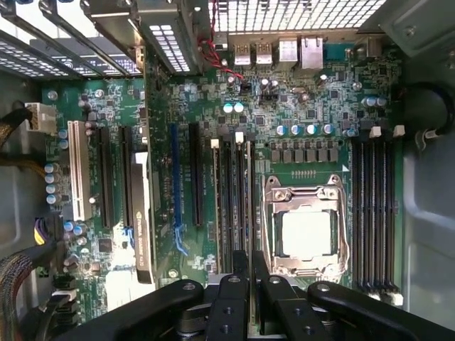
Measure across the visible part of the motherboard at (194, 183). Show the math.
True span: about 31.6 cm
Edges: (48, 192), (402, 172)
Span in the image = sqrt((402 - 48)^2 + (192 - 172)^2) = 355 px
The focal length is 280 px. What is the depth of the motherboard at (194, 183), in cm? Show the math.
Depth = focal length * true span / span in the image = 280 * 31.6 / 355 = 24.9 cm
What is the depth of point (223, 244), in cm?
25.1
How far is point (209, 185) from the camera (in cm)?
25.2
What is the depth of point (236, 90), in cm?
24.7
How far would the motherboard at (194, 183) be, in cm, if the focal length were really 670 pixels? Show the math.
Depth = focal length * true span / span in the image = 670 * 31.6 / 355 = 59.6 cm
